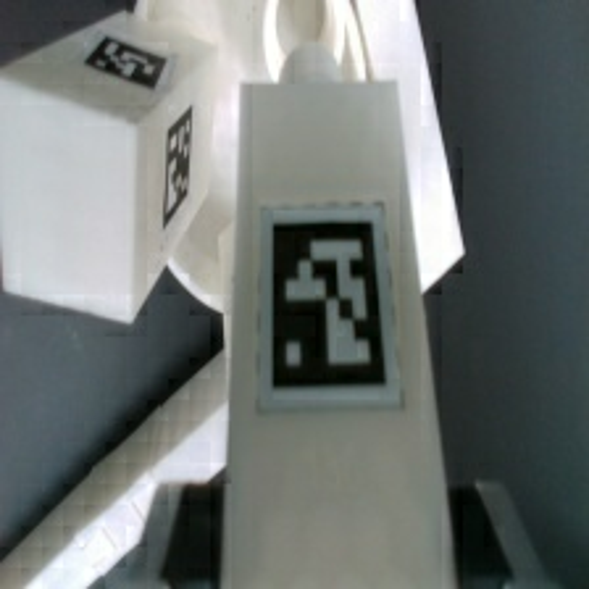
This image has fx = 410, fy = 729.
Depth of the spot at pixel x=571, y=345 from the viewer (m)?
0.261 metres.
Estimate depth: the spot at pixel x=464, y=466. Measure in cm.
28.2 centimetres.
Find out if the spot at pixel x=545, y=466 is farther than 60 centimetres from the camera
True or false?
False.
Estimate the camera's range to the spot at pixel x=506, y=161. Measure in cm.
21.9 centimetres.
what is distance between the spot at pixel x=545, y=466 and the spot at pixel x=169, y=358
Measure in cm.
25.5 centimetres.
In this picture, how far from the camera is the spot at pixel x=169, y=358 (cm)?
23.5 centimetres.
